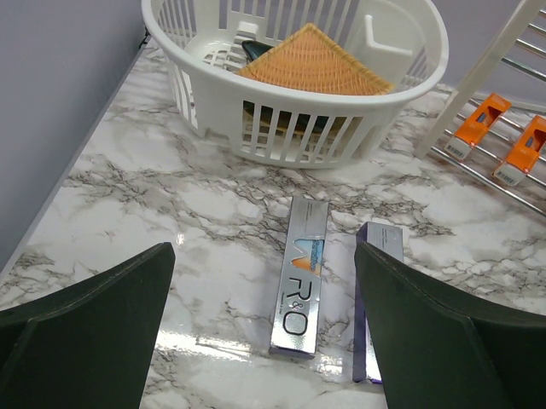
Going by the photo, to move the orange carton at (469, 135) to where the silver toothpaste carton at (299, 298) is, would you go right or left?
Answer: left
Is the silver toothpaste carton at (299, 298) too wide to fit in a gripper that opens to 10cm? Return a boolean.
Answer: false
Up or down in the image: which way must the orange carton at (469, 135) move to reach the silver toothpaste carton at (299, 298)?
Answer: down
